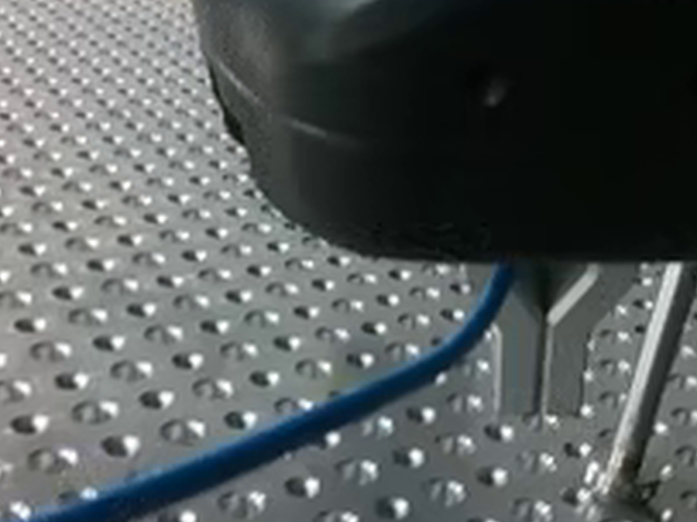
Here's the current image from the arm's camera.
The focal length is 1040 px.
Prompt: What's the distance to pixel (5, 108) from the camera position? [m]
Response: 0.421 m.

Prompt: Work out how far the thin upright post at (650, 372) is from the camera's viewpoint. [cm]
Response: 22.4 cm.

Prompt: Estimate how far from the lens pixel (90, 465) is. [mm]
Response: 222 mm.

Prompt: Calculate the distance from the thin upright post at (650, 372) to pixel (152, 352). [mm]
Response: 123 mm.

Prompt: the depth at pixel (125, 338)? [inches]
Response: 10.7 in.

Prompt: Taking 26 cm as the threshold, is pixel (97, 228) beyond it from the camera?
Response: Yes.

